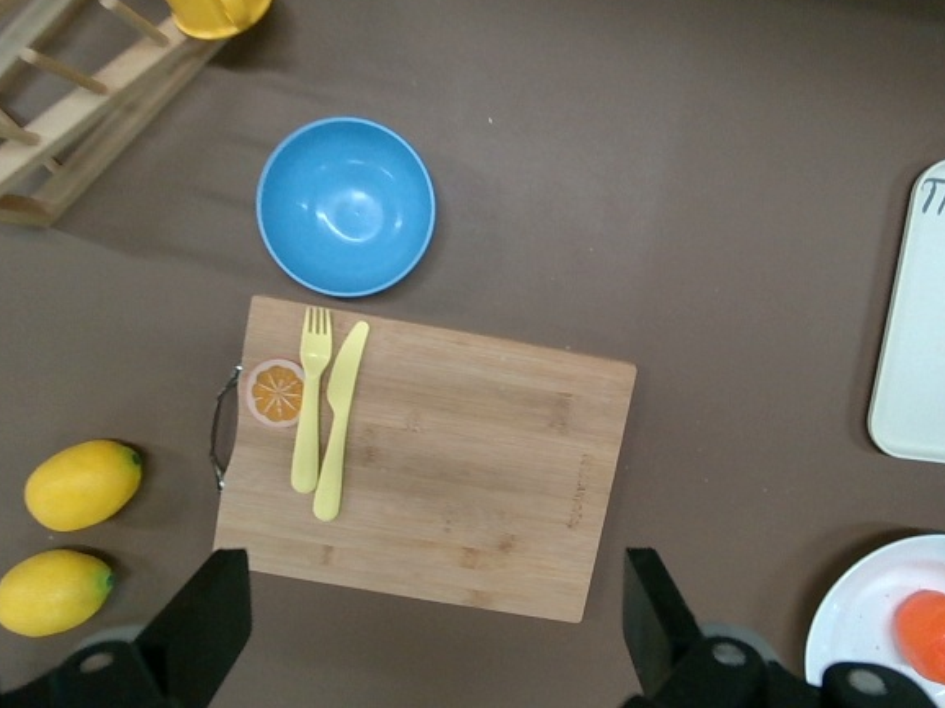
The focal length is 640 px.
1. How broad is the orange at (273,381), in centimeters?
The orange at (273,381): about 4.8 centimeters.
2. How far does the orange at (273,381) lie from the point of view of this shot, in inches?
Around 20.8 inches.
